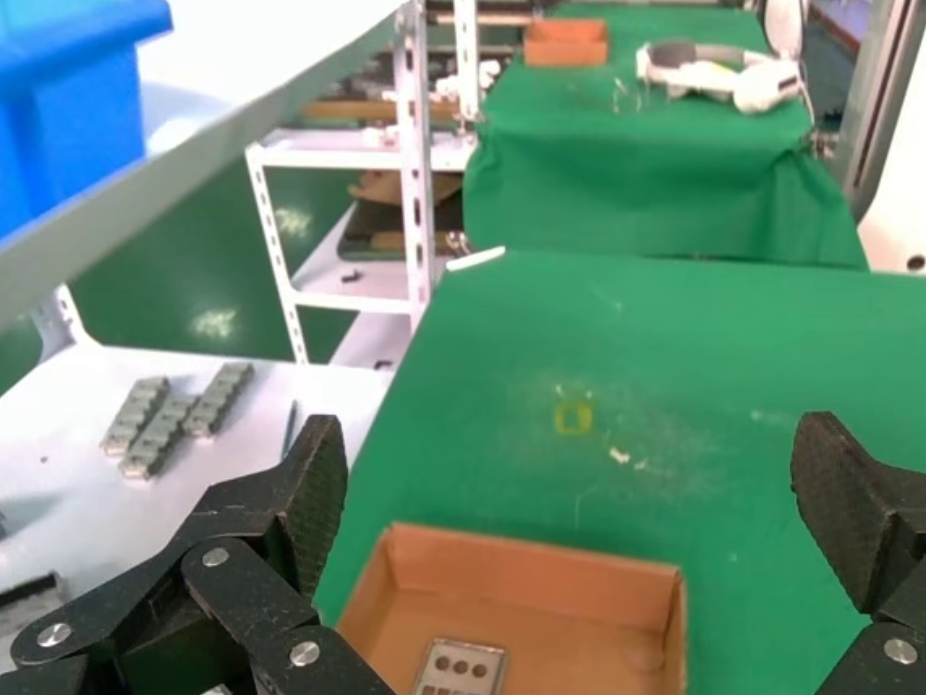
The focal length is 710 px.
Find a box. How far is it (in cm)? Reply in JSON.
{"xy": [565, 41], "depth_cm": 140.7}
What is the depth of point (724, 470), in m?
0.532
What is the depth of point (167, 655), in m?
0.098
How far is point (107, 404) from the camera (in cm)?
77.9
